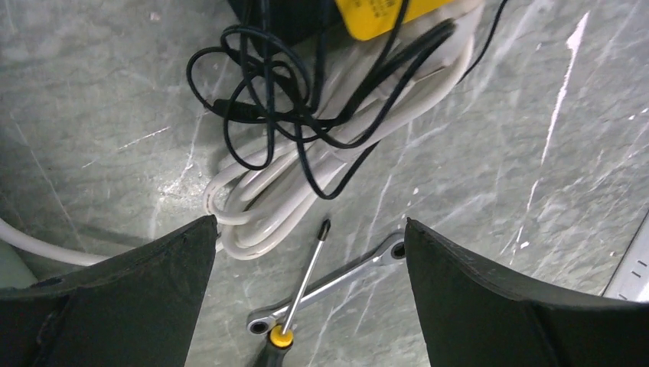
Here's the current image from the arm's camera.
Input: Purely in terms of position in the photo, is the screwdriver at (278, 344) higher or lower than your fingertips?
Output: lower
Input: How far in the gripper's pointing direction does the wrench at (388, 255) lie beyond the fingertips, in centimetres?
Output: roughly 3.3 cm
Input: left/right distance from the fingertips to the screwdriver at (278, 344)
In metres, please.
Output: left 0.027 m
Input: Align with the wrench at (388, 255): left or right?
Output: right
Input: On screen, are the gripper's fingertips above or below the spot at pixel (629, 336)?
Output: above
